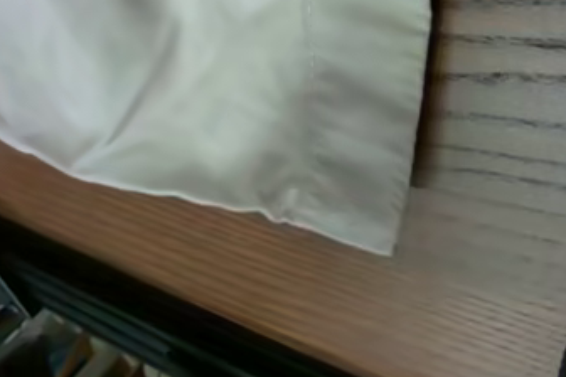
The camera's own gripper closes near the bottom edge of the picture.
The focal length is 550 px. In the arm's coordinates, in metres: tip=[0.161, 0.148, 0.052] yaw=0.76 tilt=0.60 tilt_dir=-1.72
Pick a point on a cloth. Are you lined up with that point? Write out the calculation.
Cloth: pixel (164, 17)
Spot straight below the gripper: (427, 147)
Offset right in the image ≈ -0.077 m
Offset up in the image ≈ 0.016 m
Image right, in the arm's axes = (cos(yaw), sin(yaw)) = (cos(0.76), sin(0.76)) = (0.725, 0.689)
Image up, in the arm's axes = (-sin(yaw), cos(yaw)) = (-0.689, 0.725)
Move = offset right × image right + offset up × image up = -0.077 × (0.725, 0.689) + 0.016 × (-0.689, 0.725) = (-0.067, -0.041) m
Target = tip + move = (0.161, 0.148) + (-0.067, -0.041) = (0.094, 0.107) m
Distance to move = √((-0.067)² + (-0.041)²) = 0.079 m
Lined up (within 0.02 m)? 0.079 ≥ 0.02, so no
